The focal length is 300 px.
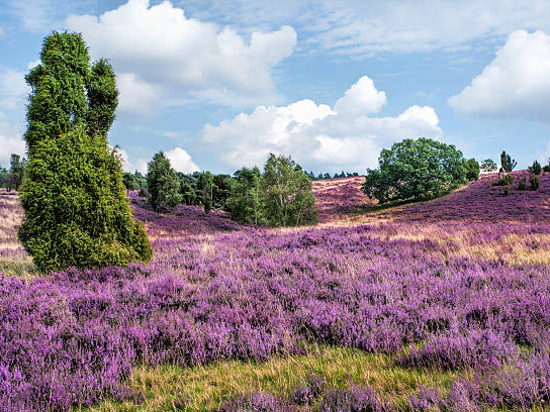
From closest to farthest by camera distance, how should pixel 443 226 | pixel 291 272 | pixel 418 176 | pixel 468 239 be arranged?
pixel 291 272 → pixel 468 239 → pixel 443 226 → pixel 418 176

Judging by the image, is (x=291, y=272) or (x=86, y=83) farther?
(x=86, y=83)

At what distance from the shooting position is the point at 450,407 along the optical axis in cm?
212

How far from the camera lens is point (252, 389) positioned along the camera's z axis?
2.58 m

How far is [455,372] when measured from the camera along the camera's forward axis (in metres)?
2.76

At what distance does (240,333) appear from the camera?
373 centimetres

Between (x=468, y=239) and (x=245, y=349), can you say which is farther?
(x=468, y=239)

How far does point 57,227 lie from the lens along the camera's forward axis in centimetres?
720

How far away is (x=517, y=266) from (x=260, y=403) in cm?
702

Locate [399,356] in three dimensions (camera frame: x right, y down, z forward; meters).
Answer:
(1.28, 1.56, 3.08)

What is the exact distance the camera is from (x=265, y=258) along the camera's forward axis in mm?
8825

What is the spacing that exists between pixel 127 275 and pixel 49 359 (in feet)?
12.8

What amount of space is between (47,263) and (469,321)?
8.60 meters

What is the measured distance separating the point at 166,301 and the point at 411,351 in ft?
12.5

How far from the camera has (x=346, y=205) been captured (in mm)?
54809

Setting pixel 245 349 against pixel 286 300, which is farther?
pixel 286 300

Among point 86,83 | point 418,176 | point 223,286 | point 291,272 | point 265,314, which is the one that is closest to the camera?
point 265,314

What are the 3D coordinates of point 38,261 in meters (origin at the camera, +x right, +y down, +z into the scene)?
(-5.61, 1.31, 7.07)

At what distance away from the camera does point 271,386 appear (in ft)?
8.86

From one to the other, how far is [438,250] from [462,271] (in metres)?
3.40

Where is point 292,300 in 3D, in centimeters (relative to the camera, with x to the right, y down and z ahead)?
(30, 161, 508)

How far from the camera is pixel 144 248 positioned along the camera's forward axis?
833 centimetres

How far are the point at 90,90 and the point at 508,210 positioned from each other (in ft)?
93.0
